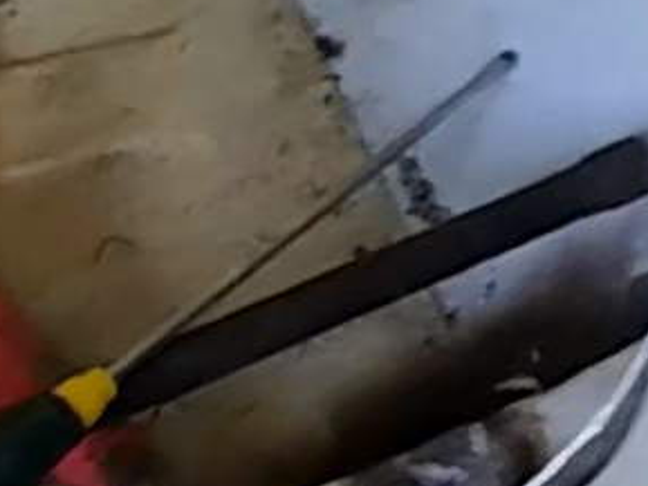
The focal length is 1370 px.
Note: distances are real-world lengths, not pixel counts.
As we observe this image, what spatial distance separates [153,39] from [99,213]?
0.116 meters

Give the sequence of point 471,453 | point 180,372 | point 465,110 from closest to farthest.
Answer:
point 471,453, point 180,372, point 465,110

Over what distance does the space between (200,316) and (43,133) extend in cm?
20.5

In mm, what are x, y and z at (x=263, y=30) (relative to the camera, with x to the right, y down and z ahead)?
(-34, -118, 762)

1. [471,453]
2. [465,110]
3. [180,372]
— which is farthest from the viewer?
[465,110]

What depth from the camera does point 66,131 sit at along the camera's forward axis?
2.461 ft

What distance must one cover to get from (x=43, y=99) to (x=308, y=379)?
0.768 feet

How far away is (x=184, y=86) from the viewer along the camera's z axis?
755 mm

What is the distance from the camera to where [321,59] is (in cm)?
75.3

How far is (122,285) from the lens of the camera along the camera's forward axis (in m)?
0.722

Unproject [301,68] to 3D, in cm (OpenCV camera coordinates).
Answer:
(-1.2, -9.5, 74.8)

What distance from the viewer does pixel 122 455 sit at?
0.618 m

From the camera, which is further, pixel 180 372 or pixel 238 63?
pixel 238 63

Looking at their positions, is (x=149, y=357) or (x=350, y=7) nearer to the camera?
(x=149, y=357)

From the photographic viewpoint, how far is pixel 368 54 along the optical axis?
0.755 meters

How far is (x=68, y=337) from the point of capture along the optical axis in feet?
2.400

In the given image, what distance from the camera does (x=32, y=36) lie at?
0.792m

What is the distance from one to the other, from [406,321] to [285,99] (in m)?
0.153

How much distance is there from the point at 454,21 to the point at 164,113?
168mm

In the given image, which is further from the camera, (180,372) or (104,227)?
(104,227)

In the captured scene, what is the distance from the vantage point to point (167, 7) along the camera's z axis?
78.9 cm

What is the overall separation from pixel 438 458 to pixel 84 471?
175mm

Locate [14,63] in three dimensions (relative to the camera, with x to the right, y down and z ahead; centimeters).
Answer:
(-17.7, -10.3, 78.3)
